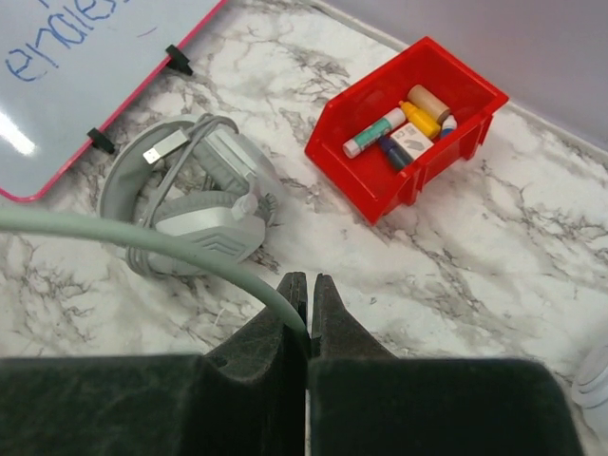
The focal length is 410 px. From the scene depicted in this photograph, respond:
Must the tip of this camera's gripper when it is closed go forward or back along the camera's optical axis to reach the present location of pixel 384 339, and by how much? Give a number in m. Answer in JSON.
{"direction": "forward", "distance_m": 0.249}

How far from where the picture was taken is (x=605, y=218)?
0.411 m

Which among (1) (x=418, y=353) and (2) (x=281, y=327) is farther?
(1) (x=418, y=353)

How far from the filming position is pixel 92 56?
0.521 meters

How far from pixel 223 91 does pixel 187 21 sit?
11.0cm

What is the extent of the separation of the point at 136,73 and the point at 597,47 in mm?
526

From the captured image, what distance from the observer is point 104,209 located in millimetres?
463

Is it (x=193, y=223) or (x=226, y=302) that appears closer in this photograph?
(x=193, y=223)

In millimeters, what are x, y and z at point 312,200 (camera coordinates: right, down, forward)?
(10, -31, 473)

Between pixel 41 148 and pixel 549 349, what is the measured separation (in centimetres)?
59.6

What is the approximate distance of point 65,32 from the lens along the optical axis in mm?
505

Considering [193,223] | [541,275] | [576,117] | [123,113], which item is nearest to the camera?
[193,223]

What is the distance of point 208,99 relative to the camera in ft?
1.838

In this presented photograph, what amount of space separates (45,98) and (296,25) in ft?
1.116

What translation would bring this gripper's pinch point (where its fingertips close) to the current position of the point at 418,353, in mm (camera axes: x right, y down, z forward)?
(106, 101, 238)

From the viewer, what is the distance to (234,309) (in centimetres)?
43.5

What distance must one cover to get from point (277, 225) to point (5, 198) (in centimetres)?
36.2

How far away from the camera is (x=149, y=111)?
567 mm

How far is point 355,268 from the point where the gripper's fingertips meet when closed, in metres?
0.289

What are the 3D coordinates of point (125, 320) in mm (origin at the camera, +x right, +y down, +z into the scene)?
(-190, 99, 450)

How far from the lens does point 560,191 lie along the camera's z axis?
431mm

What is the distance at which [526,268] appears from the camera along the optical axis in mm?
404

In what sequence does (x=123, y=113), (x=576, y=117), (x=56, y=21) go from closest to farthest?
(x=576, y=117) < (x=56, y=21) < (x=123, y=113)

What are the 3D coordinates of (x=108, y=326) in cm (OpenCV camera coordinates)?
(-20.8, 10.5, 45.0)

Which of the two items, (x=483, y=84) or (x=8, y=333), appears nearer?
(x=483, y=84)

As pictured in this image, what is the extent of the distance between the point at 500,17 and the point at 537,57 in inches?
2.32

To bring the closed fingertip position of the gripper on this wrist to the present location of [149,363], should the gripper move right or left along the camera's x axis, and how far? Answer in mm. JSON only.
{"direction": "left", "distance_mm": 16}
